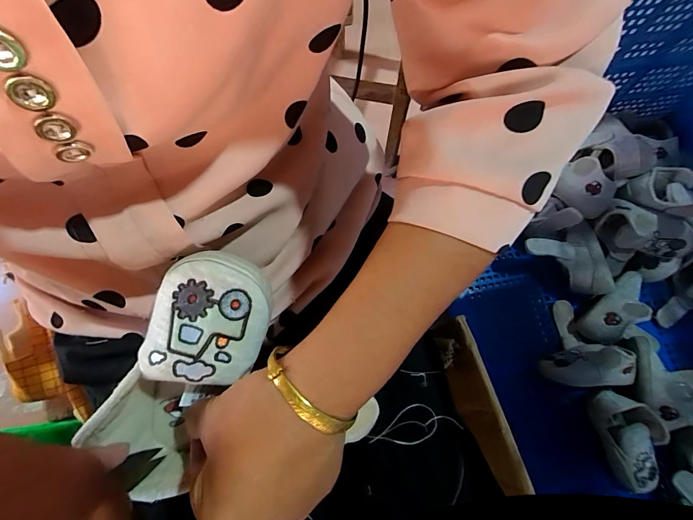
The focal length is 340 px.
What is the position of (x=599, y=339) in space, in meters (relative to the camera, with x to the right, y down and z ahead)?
(0.445, 0.139, 0.606)

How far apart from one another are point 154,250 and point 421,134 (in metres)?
0.157

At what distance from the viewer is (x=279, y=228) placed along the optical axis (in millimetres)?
256

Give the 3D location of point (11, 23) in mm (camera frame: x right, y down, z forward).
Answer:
(-94, -66, 96)

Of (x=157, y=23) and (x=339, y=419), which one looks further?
(x=339, y=419)

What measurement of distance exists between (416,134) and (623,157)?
0.638 m

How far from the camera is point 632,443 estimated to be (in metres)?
0.549

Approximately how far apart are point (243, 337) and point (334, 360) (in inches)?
2.83

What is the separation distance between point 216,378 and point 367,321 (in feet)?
0.329

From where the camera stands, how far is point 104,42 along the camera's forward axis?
0.118 meters

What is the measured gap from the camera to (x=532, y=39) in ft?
0.480

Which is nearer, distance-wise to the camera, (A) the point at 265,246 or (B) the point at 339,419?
(B) the point at 339,419

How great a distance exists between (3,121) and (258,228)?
14.3 cm

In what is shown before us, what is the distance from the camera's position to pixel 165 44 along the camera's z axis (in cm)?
12.4

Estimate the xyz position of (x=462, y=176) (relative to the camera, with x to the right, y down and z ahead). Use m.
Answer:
(0.052, -0.038, 0.155)

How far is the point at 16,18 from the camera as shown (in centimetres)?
9.5

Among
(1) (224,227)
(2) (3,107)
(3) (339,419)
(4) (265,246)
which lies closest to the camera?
(2) (3,107)

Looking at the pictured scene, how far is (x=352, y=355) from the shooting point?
14.9 cm

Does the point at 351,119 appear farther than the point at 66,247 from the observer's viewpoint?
Yes

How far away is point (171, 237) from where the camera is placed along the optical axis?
7.62 inches

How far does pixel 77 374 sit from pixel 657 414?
787 millimetres

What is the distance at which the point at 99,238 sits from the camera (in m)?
0.182

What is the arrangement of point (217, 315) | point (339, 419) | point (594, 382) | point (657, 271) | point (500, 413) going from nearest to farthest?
point (339, 419) → point (217, 315) → point (500, 413) → point (594, 382) → point (657, 271)
